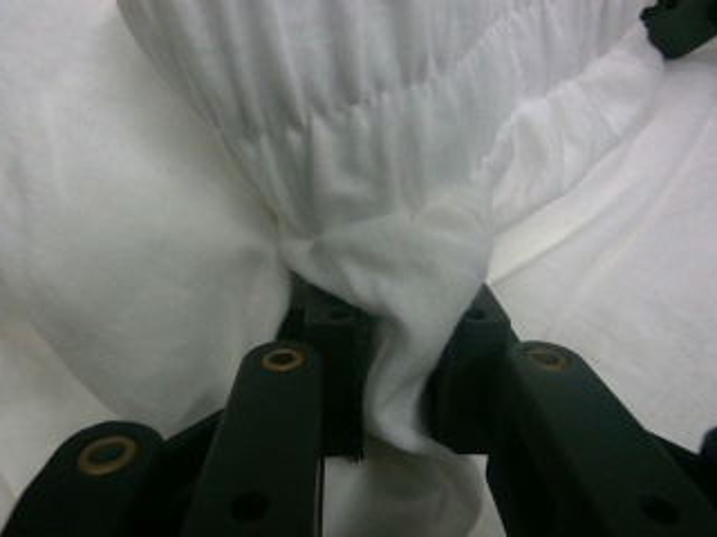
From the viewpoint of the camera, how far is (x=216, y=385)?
0.10 meters

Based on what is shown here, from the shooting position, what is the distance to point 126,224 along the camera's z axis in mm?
95

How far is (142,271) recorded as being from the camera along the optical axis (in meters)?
0.09

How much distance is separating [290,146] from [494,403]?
2.18 inches

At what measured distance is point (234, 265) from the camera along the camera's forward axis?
3.86 inches

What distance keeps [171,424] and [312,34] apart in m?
0.07

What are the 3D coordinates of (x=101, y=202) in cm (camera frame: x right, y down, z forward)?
(-5.2, -1.3, 9.6)

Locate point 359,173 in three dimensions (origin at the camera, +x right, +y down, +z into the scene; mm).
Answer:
(0, -17, 88)

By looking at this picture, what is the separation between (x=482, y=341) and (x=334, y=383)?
25mm

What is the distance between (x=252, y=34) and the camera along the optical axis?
0.250 feet

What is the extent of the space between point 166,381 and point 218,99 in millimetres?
54

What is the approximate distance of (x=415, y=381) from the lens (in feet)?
0.28

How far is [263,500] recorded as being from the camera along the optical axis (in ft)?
0.16

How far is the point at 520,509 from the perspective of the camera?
0.215 feet

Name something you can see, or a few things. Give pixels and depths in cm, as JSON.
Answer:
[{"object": "garment", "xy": [393, 157], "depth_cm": 8.7}]
